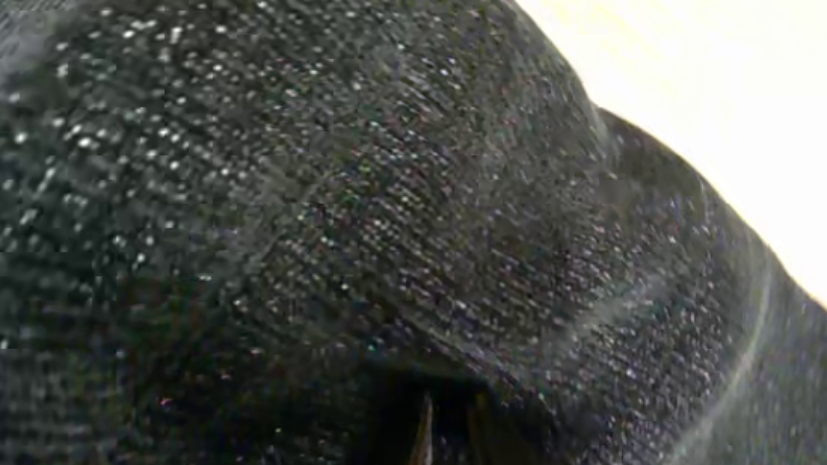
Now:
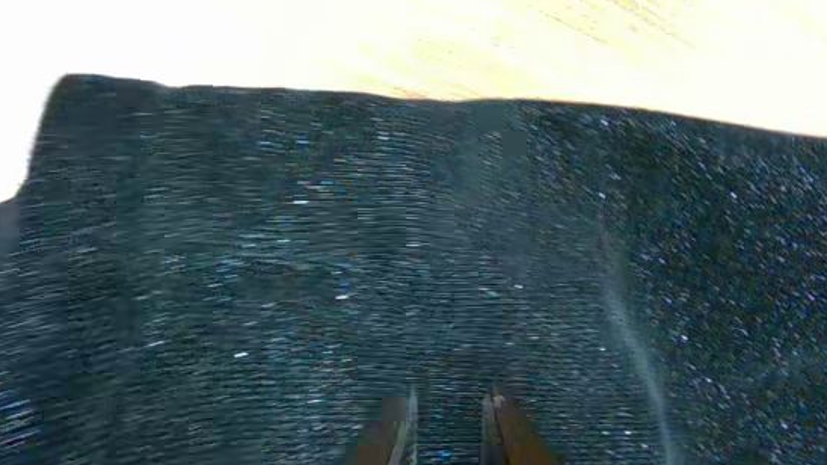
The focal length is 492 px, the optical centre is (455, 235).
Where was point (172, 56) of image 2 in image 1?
out of view
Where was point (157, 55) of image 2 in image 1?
out of view
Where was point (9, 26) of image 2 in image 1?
out of view
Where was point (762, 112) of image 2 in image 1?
out of view
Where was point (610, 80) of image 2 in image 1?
out of view
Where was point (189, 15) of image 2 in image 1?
out of view
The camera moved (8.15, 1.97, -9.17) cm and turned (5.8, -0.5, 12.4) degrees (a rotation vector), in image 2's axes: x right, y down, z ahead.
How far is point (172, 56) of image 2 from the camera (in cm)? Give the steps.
Same point in image 1: out of view, so can't triangulate
Estimated depth ≈ 21.6 cm
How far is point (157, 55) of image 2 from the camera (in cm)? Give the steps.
Same point in image 1: out of view, so can't triangulate
Estimated depth ≈ 21.4 cm
